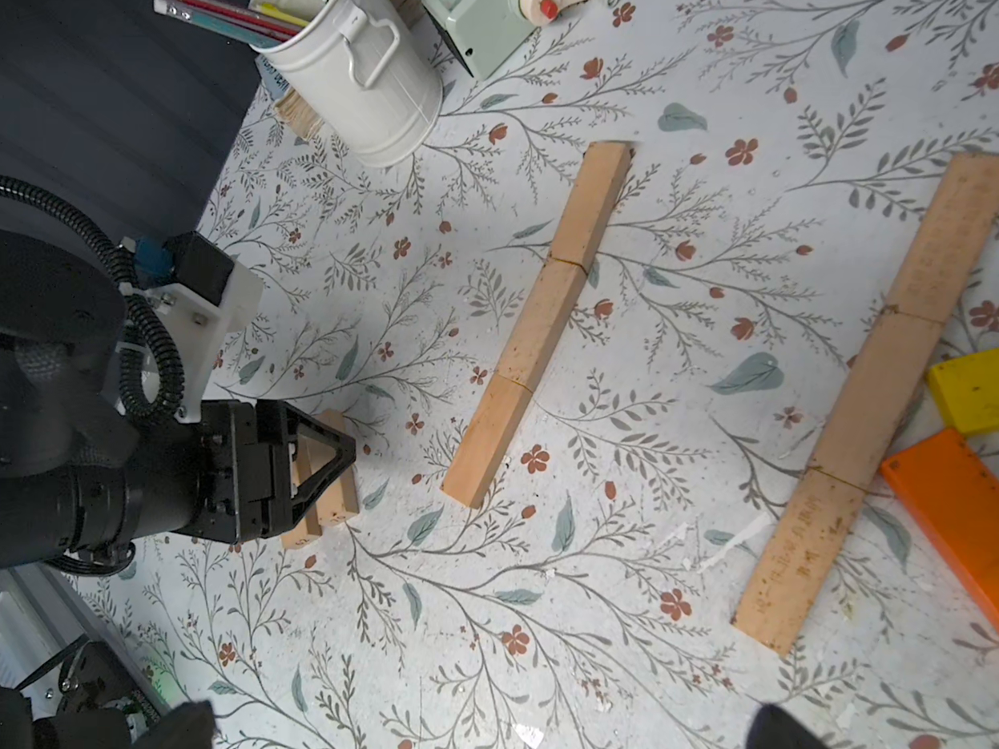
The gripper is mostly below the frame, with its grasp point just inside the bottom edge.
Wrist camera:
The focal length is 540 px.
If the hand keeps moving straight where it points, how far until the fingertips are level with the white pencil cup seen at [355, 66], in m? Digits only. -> 0.35
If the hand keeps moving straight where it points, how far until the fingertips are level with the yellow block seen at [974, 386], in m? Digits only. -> 0.14
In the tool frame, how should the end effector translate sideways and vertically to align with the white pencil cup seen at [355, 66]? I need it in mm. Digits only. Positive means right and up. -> -87, 129
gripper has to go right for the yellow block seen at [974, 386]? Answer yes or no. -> Yes
